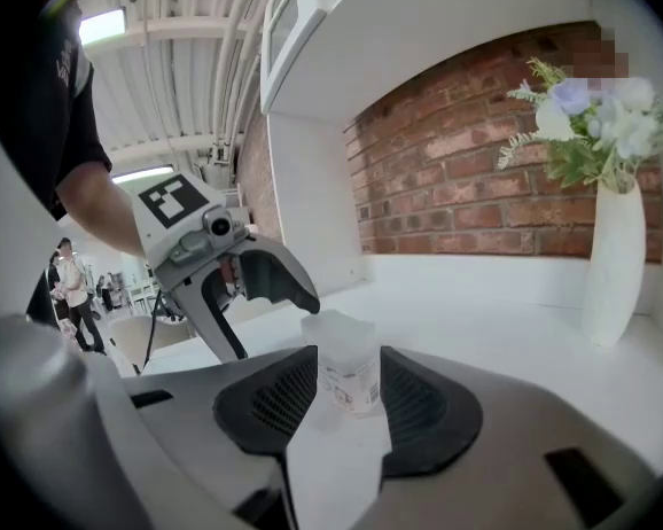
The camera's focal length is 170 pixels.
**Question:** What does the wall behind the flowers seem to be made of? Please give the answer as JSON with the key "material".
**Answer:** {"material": "brick"}

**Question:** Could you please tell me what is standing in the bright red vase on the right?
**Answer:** The vase on the right is actually white rather than red, and it holds flowers with green leaves.

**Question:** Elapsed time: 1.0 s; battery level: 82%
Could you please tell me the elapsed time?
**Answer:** The elapsed time is 1.0 s.

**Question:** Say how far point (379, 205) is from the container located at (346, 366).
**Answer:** 52.4 centimetres.

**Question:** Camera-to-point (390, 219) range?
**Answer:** 51.6 centimetres.

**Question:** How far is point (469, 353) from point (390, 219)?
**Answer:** 43.7 centimetres.

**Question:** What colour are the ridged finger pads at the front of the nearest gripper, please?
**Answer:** Black

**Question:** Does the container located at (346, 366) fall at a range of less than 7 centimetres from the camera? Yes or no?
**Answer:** No.

